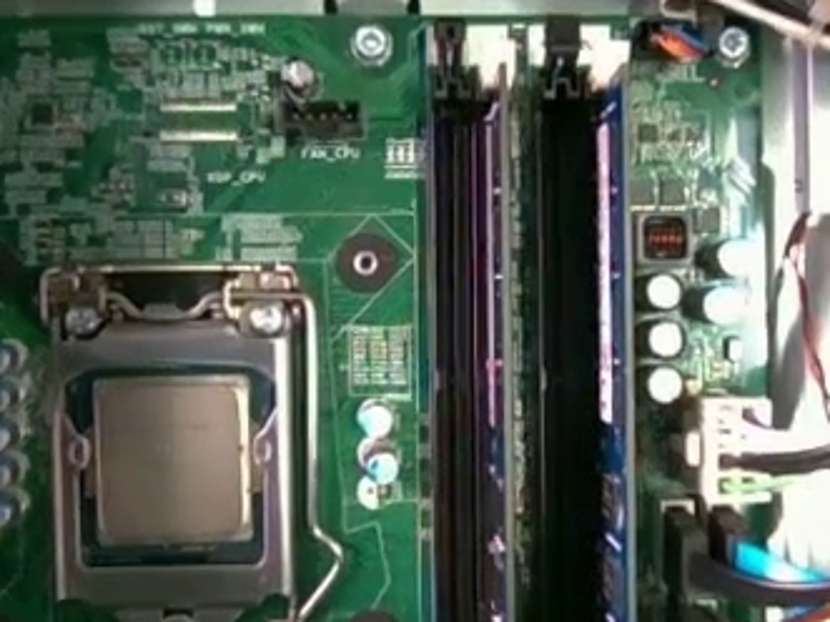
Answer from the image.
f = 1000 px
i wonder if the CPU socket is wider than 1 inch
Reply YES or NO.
YES
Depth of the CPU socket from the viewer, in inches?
Roughly 7.6 inches from the viewpoint.
